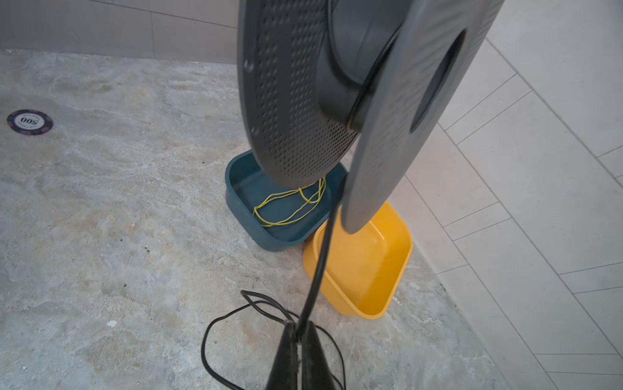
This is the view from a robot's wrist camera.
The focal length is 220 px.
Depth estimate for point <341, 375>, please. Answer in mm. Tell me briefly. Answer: That's 341 millimetres.
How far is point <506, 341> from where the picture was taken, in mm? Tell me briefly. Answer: 509 millimetres.
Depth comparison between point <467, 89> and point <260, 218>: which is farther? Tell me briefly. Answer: Point <467, 89> is further away.
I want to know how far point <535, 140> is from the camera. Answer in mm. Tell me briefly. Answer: Maybe 388 millimetres.
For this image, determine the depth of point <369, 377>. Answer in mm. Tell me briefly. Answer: Its depth is about 360 millimetres.
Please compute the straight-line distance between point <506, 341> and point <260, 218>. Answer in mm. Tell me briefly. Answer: My estimate is 629 millimetres.
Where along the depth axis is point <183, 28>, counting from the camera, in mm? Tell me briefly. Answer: I'd estimate 487 millimetres.
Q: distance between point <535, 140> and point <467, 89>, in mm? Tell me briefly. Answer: About 144 millimetres apart.
